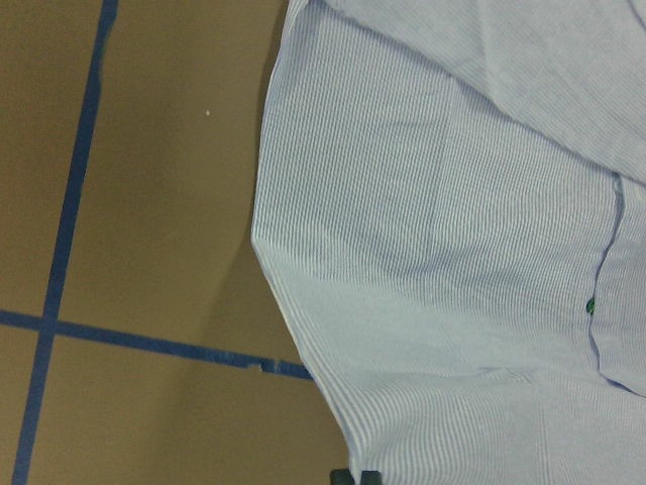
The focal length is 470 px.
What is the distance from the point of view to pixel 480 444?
208 mm

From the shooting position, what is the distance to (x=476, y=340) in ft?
1.13

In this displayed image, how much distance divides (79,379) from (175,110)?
0.19m

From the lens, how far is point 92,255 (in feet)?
1.03

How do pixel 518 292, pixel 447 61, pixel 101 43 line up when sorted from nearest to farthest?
pixel 101 43 < pixel 447 61 < pixel 518 292

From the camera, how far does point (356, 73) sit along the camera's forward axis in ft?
1.05

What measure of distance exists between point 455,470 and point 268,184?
0.677ft

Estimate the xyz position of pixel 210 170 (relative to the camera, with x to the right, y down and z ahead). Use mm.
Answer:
(-76, -51, 318)

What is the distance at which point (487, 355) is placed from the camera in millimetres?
341

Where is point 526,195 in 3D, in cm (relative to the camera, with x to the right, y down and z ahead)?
(14.9, -3.6, 34.4)

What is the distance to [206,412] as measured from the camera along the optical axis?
0.34 metres

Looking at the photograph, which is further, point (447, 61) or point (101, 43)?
point (447, 61)

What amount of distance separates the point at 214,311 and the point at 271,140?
12.4 centimetres

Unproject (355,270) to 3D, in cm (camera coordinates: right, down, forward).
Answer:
(2.3, 1.8, 33.2)

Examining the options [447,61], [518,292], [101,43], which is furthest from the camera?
[518,292]

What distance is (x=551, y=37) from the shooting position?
0.33 m

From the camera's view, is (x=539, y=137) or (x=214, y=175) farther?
(x=539, y=137)

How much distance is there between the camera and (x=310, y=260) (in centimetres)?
32.4

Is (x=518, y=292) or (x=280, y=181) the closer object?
(x=280, y=181)

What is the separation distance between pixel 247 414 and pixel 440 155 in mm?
232

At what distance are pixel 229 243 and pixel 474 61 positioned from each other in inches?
8.41

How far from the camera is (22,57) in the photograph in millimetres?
295

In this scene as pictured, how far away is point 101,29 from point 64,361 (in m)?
0.22
